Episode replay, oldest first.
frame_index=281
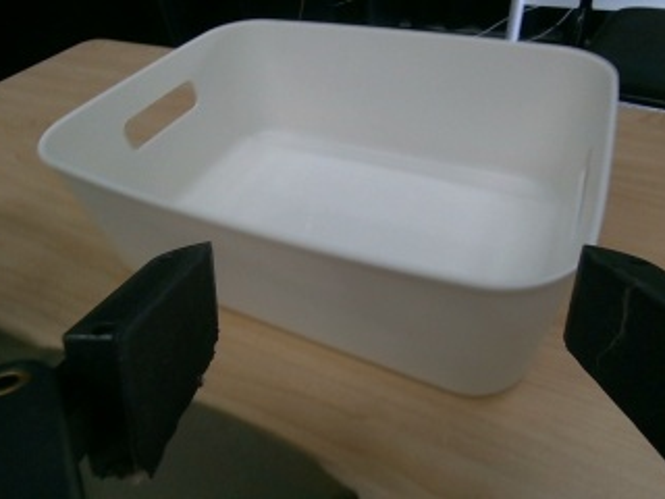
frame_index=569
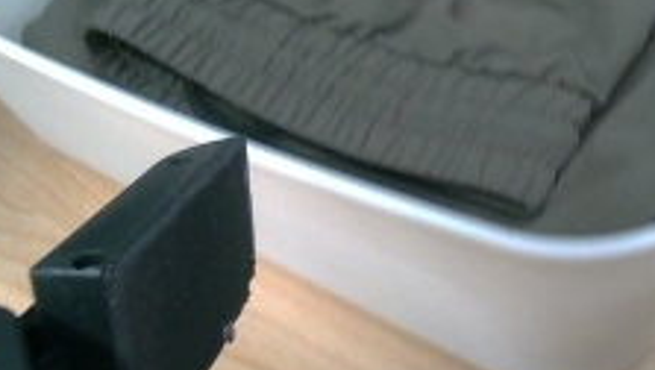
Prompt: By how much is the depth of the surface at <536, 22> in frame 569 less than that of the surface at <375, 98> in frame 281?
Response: 108 mm

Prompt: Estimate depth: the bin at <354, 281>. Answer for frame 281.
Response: about 176 mm

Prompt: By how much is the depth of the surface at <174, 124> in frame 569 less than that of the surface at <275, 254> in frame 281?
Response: 43 mm

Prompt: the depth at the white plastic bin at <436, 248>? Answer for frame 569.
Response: about 123 mm

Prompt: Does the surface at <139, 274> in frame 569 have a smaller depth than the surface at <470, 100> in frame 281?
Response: yes

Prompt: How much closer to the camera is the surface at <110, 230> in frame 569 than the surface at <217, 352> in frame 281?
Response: 173 mm

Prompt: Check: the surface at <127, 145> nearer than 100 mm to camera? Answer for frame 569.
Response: no

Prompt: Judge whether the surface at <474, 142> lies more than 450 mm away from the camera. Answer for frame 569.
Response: no

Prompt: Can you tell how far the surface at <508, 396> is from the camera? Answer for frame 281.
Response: about 215 mm

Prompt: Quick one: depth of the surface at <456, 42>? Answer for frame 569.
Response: about 225 mm

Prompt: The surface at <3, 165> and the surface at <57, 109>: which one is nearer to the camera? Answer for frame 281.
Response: the surface at <3, 165>

